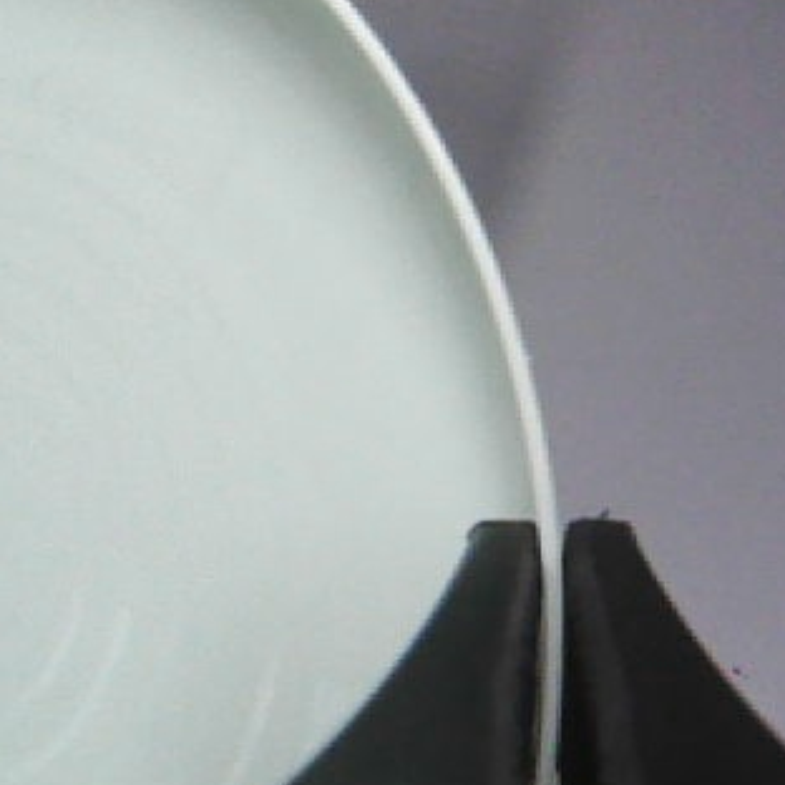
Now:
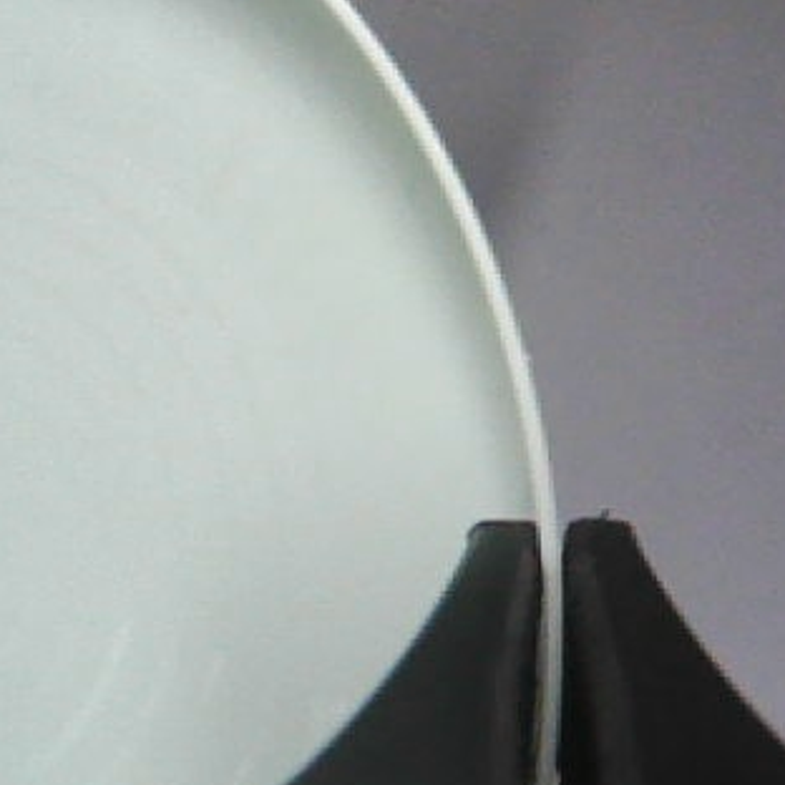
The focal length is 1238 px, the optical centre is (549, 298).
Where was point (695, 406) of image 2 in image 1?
[706, 311]
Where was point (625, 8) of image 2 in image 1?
out of view
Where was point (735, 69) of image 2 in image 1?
[738, 19]
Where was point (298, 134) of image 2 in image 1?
moved
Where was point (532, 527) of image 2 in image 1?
on the gripper
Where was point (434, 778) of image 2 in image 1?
on the gripper
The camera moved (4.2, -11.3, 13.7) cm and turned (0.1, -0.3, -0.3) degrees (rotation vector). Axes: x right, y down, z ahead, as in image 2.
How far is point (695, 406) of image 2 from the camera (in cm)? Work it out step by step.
In image 1: (706, 311)
Lens distortion: small
Corrected for the turn = (706, 311) rotated by (-0.1, 0.3, 0.3) degrees = (713, 314)
Disparity in y = 314 - 406 = -92 px
Pixels from centre = 314 - 298 = 16 px
Depth = (focal length * move down - pixels from centre * move ahead) / disparity = (1238 * (-11.3) - 16 * 13.7) / (-92) = (-13989.4 - 219.2) / (-92) = -14208.6 / (-92) = 154.4 cm
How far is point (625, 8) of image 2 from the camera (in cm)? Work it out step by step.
In image 1: out of view, so can't triangulate
Depth by eye ≈ 233.8 cm
